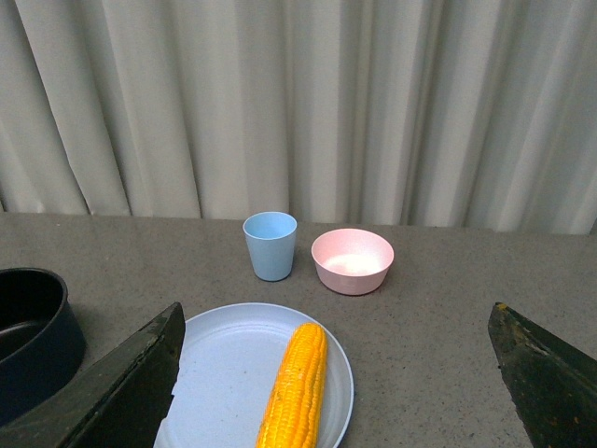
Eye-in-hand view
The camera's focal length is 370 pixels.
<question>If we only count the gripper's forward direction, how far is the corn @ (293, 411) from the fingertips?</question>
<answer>about 0.121m</answer>
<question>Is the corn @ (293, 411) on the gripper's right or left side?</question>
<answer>left</answer>
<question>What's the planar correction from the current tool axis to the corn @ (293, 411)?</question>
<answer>left by 0.013m, down by 0.225m</answer>
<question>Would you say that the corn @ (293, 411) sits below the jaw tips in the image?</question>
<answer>yes</answer>
